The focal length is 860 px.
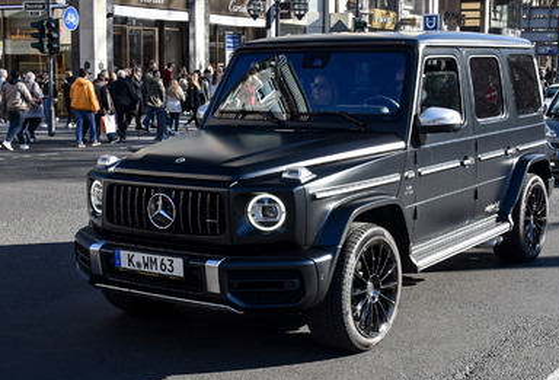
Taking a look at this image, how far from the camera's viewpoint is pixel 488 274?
23.1 feet

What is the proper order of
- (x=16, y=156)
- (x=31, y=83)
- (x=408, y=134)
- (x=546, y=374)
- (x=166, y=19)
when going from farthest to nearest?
(x=166, y=19), (x=31, y=83), (x=16, y=156), (x=408, y=134), (x=546, y=374)

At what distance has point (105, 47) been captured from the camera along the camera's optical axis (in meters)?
27.3

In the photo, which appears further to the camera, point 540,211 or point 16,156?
point 16,156

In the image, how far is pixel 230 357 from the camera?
16.4 ft

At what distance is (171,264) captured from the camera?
4.78 meters

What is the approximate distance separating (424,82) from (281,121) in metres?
1.00

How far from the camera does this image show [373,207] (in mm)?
5032

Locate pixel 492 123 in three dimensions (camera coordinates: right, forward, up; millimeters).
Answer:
(1663, 6641, 522)

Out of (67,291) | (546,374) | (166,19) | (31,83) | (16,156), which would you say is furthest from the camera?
(166,19)

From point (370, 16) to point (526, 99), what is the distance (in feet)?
109

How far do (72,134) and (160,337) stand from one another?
61.8ft

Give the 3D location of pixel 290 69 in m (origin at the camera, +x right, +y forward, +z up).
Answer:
(0.08, 6.03, 0.85)

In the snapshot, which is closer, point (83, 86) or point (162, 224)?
point (162, 224)

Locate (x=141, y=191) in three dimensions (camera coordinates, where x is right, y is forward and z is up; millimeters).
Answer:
(-781, 4952, -8)

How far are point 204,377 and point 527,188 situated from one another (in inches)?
143

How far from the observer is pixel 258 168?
15.4 ft

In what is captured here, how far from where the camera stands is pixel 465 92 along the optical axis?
628 centimetres

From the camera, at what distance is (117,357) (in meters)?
5.03

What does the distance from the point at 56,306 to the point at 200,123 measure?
5.49 feet

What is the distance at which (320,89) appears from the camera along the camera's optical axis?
5818 millimetres

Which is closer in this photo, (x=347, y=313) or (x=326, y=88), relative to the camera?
(x=347, y=313)

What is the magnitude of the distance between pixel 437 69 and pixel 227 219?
2156 millimetres
